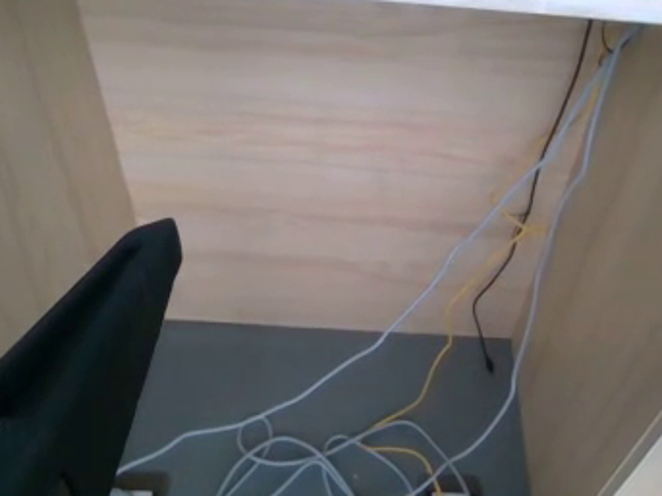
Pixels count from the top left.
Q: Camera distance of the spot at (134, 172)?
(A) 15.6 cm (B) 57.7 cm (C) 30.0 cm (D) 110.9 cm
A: D
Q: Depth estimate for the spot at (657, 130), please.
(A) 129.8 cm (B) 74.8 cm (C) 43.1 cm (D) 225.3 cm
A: B
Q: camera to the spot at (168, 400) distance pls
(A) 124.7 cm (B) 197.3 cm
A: A
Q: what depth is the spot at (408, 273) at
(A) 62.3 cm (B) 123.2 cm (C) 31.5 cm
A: B
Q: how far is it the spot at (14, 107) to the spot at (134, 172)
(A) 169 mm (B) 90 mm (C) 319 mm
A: C
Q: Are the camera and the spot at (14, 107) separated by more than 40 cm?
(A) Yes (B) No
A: A
